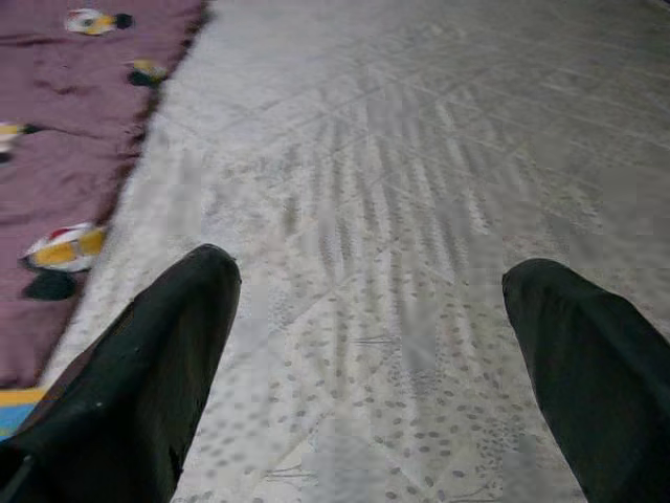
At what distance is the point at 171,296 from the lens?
75mm

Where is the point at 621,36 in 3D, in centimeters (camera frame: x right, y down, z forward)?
(64.8, -48.5, 97.5)

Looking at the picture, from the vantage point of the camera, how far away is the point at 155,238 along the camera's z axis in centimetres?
53.5

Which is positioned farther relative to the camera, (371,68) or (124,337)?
(371,68)

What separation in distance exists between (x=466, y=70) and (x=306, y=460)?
78.8 centimetres

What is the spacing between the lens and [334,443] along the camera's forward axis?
0.358 metres

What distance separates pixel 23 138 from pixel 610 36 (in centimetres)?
119.7

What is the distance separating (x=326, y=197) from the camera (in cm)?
58.1

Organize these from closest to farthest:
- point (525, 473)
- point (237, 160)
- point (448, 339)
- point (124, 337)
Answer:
point (124, 337) → point (525, 473) → point (448, 339) → point (237, 160)

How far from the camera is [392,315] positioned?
17.54 inches

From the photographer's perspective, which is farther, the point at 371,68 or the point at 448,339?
the point at 371,68

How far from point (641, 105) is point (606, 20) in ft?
1.390

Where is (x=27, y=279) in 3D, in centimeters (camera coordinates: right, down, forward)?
(-33.1, 3.2, 46.1)

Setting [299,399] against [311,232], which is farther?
[311,232]

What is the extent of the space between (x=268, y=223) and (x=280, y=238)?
1.26 inches

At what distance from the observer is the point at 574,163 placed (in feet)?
2.086

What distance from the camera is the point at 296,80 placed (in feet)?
2.719

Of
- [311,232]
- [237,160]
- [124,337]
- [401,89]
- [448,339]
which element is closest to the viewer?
[124,337]

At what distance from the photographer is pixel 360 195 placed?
1.915 ft

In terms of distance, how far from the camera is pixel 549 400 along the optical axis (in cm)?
8.7

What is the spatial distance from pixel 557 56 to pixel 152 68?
0.826 m

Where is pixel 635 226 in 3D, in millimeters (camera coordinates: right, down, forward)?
(378, -29, 541)

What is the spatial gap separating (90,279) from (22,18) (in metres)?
0.790
